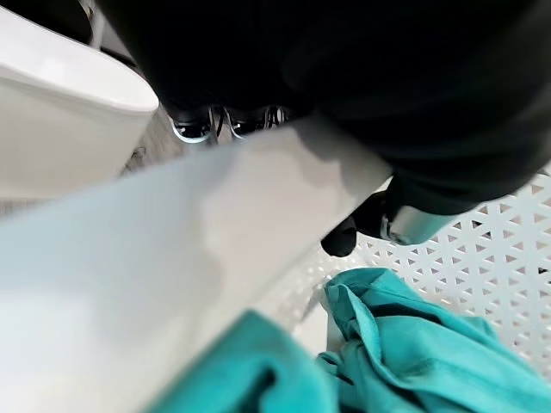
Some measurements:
**i need the depth for the spot at (x=159, y=337)**
About 66 mm

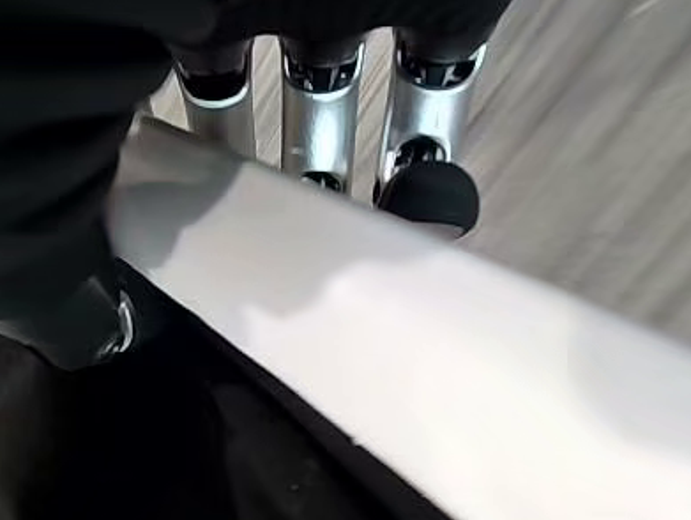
**i need the depth for the spot at (x=60, y=71)**
About 63 mm

